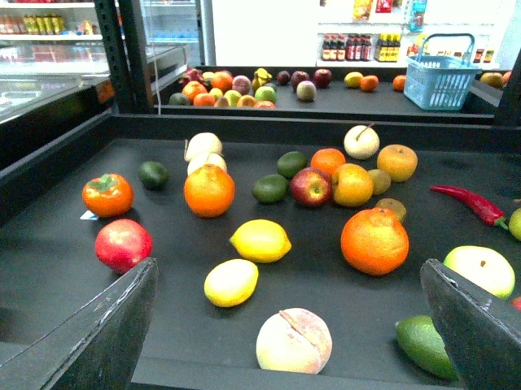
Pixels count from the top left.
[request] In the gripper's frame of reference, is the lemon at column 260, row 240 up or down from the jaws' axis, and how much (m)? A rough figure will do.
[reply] The gripper should go 0.24 m down.
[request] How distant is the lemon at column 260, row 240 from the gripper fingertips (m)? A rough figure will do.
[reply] Distance is 0.41 m.
